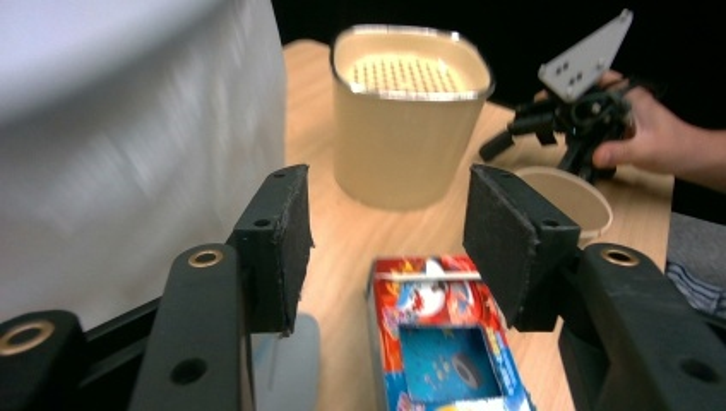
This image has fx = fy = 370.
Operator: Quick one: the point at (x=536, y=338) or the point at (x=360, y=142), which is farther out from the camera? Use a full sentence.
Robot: For the point at (x=360, y=142) versus the point at (x=536, y=338), the deeper object is the point at (x=360, y=142).
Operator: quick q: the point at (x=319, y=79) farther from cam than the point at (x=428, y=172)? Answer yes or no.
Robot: Yes
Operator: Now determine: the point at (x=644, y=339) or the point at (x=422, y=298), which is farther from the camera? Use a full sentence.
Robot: Ranking the point at (x=644, y=339) and the point at (x=422, y=298) by depth, the farther comes out as the point at (x=422, y=298).
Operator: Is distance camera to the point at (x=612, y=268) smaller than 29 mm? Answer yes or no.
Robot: No
